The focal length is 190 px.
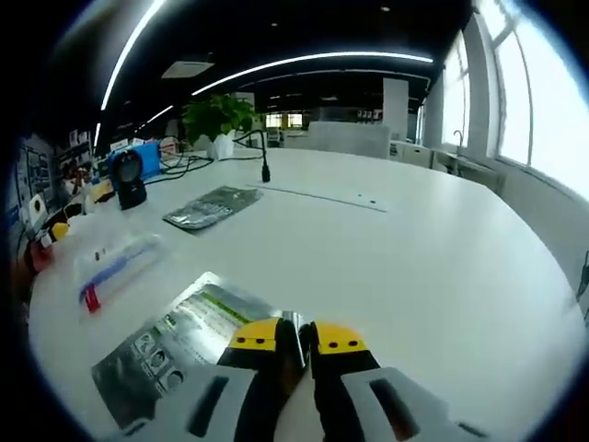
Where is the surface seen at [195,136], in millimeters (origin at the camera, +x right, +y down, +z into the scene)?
(-488, -403, 695)

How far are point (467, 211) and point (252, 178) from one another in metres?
0.495

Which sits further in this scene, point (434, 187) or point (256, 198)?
point (434, 187)

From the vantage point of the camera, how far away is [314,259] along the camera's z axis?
0.185 meters

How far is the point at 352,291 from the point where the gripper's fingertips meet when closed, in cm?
3.4

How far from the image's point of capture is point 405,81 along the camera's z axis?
10.957 ft

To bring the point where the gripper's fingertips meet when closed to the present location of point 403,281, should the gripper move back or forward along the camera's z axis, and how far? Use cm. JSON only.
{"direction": "forward", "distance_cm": 2.7}

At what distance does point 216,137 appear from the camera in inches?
28.25

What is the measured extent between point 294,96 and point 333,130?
4994 millimetres

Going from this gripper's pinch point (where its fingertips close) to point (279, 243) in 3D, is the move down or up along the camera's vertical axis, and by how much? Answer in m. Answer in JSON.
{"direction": "up", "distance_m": 0.038}

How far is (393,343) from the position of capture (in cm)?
10.3

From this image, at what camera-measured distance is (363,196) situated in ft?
1.112

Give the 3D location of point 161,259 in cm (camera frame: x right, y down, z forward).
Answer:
(-16.0, 3.5, 17.2)

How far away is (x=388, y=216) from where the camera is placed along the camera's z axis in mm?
268

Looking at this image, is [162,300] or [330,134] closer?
[162,300]

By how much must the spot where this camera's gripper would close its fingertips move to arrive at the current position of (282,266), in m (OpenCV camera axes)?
(-0.032, -0.020, 0.048)

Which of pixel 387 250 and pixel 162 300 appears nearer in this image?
pixel 162 300

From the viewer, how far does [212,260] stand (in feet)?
0.589

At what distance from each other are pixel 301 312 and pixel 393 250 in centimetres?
12.3

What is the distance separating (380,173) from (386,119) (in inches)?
181.81

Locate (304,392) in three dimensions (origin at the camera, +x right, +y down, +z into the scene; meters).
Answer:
(-0.001, 0.087, 0.076)

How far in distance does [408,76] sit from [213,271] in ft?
17.449

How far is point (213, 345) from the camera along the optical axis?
0.320ft

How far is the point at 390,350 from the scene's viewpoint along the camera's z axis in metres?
0.099

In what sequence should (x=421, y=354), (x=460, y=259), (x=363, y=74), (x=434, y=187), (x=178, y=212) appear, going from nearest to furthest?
(x=421, y=354)
(x=460, y=259)
(x=178, y=212)
(x=434, y=187)
(x=363, y=74)

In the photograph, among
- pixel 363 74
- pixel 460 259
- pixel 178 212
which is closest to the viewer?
pixel 460 259
